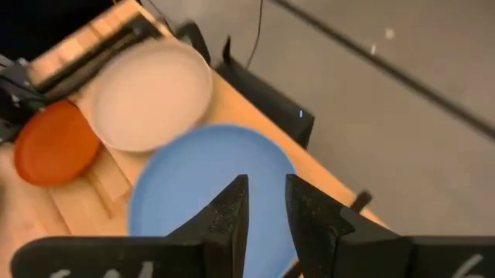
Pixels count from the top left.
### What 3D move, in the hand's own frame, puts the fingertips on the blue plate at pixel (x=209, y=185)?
left 5.7 cm; down 11.3 cm; forward 18.8 cm

